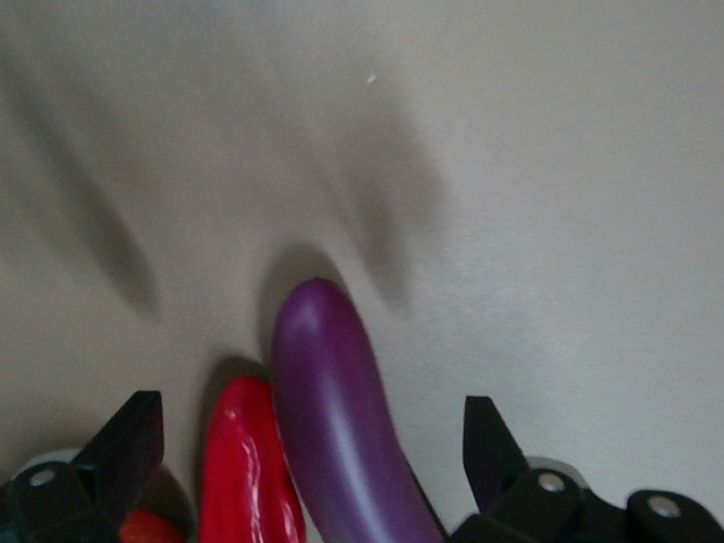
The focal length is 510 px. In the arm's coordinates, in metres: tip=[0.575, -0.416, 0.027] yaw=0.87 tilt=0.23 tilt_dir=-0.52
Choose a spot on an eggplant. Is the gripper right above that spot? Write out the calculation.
Eggplant: pixel (340, 424)
Going straight down, the gripper lands at: (314, 425)
Gap right in the picture ≈ 0.008 m
Gap up in the picture ≈ 0.003 m
Picture right, in the arm's axes = (cos(yaw), sin(yaw)) = (cos(0.87), sin(0.87)) = (0.645, 0.764)
Picture up, in the arm's axes = (-sin(yaw), cos(yaw)) = (-0.764, 0.645)
Move = gap right × picture right + gap up × picture up = 0.008 × (0.645, 0.764) + 0.003 × (-0.764, 0.645) = (0.003, 0.008) m
New position = tip + move = (0.575, -0.416) + (0.003, 0.008) = (0.578, -0.408) m
Length of the move = √(0.003² + 0.008²) = 0.009 m
Lined up (within 0.02 m)? 0.009 < 0.02, so yes
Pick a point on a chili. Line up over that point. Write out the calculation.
Chili: pixel (249, 464)
Going straight down, the gripper lands at: (314, 425)
Gap right in the picture ≈ -0.024 m
Gap up in the picture ≈ -0.019 m
Picture right, in the arm's axes = (cos(yaw), sin(yaw)) = (cos(0.87), sin(0.87)) = (0.645, 0.764)
Picture up, in the arm's axes = (-sin(yaw), cos(yaw)) = (-0.764, 0.645)
Move = gap right × picture right + gap up × picture up = -0.024 × (0.645, 0.764) + (-0.019) × (-0.764, 0.645) = (-0.001, -0.031) m
New position = tip + move = (0.575, -0.416) + (-0.001, -0.031) = (0.574, -0.447) m
Length of the move = √((-0.001)² + (-0.031)²) = 0.031 m
Lined up before the move (within 0.02 m)? 0.031 ≥ 0.02, so no
